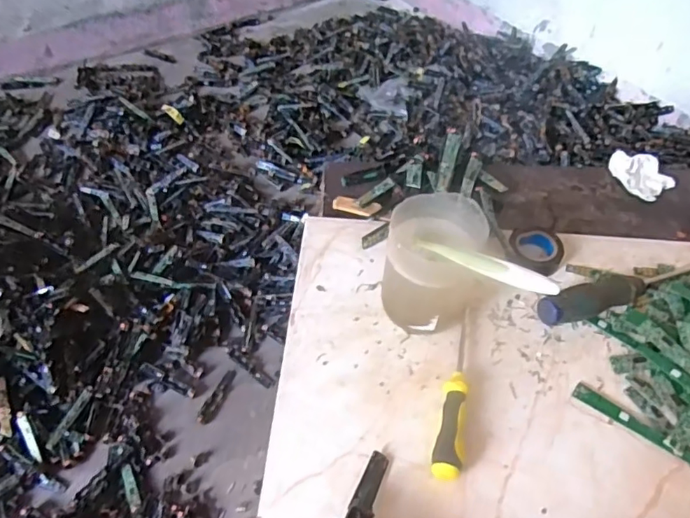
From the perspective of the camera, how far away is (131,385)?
2.915ft

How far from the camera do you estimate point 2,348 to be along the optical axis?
2.735 feet

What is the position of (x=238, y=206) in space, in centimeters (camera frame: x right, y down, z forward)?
(-22.1, -11.0, 113.3)

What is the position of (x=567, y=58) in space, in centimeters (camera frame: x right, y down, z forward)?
(56.7, -51.0, 138.2)

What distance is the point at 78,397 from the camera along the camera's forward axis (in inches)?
33.69

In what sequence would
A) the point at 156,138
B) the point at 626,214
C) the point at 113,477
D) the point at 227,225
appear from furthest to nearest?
the point at 156,138 > the point at 227,225 > the point at 113,477 > the point at 626,214

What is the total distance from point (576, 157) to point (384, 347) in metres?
0.981

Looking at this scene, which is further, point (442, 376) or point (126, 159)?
point (126, 159)

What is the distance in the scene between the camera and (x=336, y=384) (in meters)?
0.436

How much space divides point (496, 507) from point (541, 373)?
0.392 feet

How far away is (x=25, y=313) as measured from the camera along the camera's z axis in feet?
2.733

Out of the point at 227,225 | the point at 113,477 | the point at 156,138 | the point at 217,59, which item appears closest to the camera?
the point at 113,477

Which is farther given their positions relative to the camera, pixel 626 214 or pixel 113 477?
pixel 113 477

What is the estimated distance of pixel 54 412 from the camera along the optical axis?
0.844 metres

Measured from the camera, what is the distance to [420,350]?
0.462m

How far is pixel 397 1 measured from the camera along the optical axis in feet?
5.691

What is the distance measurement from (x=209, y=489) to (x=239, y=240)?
466mm

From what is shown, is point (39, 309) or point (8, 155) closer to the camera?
point (39, 309)

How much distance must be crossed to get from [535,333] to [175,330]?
0.652 metres

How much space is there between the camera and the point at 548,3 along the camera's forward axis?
1.361 m

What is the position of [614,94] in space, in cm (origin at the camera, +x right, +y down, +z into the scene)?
(65.0, -39.7, 131.0)

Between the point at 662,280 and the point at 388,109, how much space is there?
98.9 cm

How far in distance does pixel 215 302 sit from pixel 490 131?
2.458 ft
